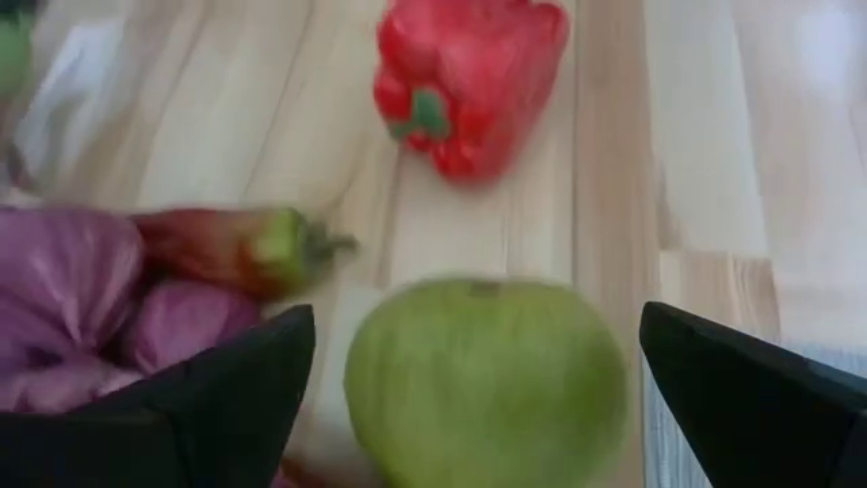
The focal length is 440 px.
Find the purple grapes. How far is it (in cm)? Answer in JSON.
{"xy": [81, 305], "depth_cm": 13.3}
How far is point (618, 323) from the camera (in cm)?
17.3
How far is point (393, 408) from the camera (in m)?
0.117
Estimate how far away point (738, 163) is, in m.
0.192
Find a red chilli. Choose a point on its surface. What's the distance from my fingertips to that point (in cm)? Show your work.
Where the fingertips would meet: at (478, 325), depth ≈ 11.0 cm
Red chilli: at (237, 248), depth ≈ 17.2 cm
Forward = object depth - fingertip depth = 17.2 - 11.0 = 6.2 cm
Right of the fingertips ≈ -8.9 cm
Down from the fingertips ≈ -1.9 cm
Distance = √(forward² + right² + down²) = √(6.2² + (-8.9)² + (-1.9)²) = 11.0 cm
